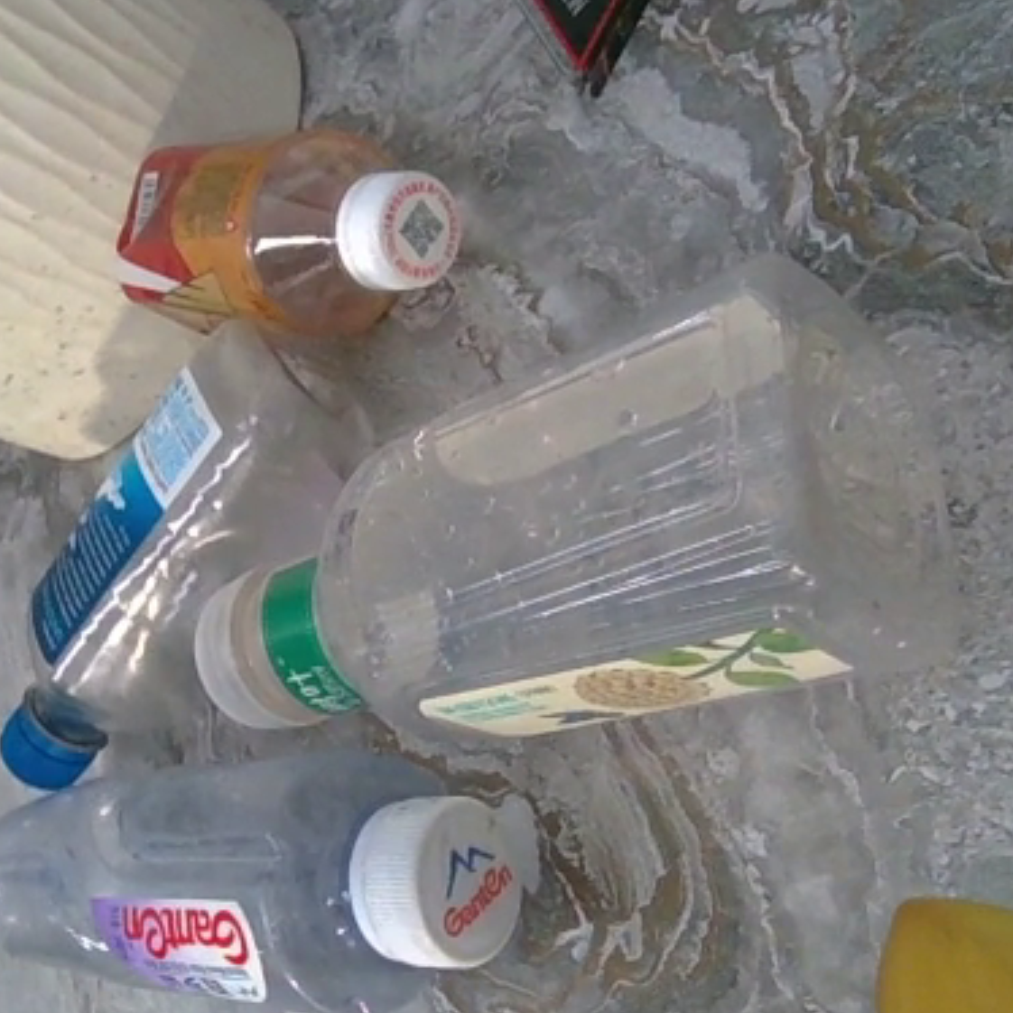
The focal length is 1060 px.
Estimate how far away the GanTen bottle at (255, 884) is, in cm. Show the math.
Physical span ≈ 4.9 cm
Edge pixels: (239, 1000), (274, 759)
Apparent span = √((274 − 239)² + (1000 − 759)²) = 244 px
Depth = focal length × physical span ÷ apparent span = 1060 × 4.9 ÷ 244 = 21.3 cm
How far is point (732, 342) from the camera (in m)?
0.157
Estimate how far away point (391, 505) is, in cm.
20.5
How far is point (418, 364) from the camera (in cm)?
30.8
